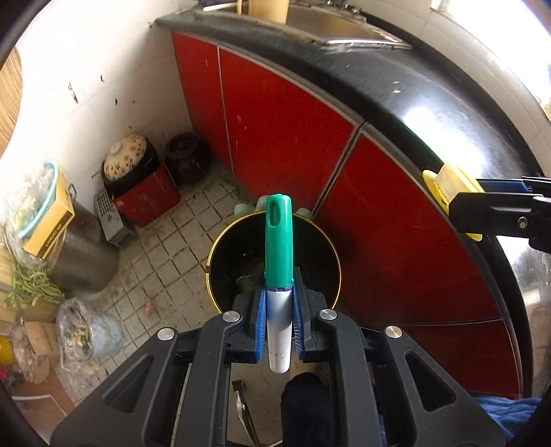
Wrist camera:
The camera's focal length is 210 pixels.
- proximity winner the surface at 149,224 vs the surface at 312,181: surface at 312,181
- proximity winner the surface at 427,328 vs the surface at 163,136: surface at 427,328
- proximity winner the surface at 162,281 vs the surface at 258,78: surface at 258,78
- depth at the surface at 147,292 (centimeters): 75.4
